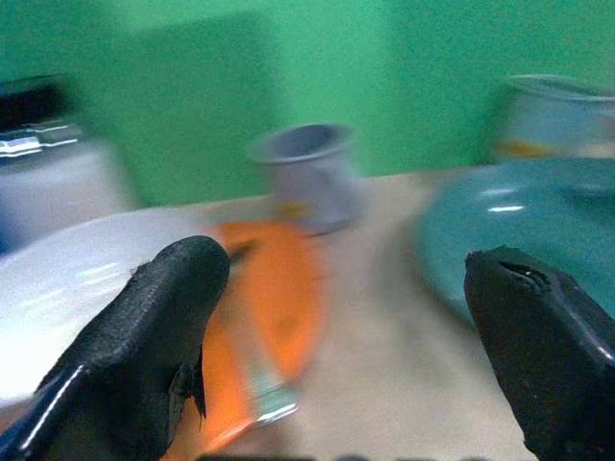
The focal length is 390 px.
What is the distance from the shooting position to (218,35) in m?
0.357

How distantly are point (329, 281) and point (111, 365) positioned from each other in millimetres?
244

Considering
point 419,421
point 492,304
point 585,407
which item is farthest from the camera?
point 419,421

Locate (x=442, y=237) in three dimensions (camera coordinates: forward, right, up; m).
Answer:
(0.285, 0.096, -0.005)

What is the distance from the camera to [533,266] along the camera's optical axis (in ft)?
0.263

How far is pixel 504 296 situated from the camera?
8.1 cm

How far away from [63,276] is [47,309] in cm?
2.6

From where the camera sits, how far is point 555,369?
68 millimetres

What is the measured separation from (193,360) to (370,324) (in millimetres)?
191

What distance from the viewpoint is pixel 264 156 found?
0.335 m

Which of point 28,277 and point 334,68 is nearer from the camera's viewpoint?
point 28,277

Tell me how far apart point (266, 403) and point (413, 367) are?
0.284 feet

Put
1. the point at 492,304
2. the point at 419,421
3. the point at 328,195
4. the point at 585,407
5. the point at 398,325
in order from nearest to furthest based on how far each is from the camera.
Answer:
the point at 585,407, the point at 492,304, the point at 419,421, the point at 398,325, the point at 328,195

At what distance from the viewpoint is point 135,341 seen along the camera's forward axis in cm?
6.1

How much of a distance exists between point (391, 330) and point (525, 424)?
0.176 meters

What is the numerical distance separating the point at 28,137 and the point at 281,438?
311 millimetres

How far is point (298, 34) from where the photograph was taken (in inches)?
14.11

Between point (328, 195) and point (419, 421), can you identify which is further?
point (328, 195)

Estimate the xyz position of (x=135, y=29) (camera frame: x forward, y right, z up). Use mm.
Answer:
(351, -159, 183)

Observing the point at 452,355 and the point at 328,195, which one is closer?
the point at 452,355

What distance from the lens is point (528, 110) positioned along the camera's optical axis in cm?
35.0

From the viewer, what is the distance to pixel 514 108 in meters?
0.362

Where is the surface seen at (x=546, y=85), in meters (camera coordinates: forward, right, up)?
(0.374, 0.227, 0.140)
